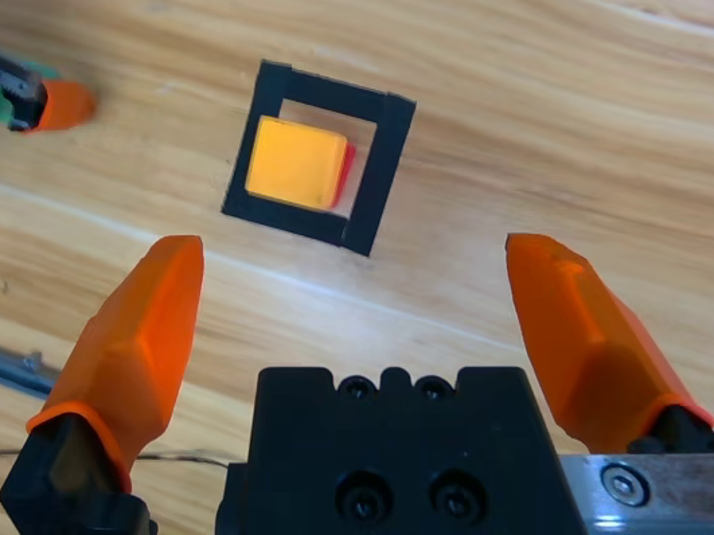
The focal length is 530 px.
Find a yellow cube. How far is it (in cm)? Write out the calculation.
Location: (297, 159)
Edges: (252, 153), (341, 174)
Size in the image = √((341 - 252)² + (174 - 153)²) = 91 px
Actual size ≈ 4.5 cm
Depth = focal length × actual size / size in the image = 530 × 4.5 / 91 = 26.2 cm
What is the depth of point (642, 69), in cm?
31.3
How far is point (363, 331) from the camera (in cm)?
34.3
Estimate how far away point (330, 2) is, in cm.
33.1
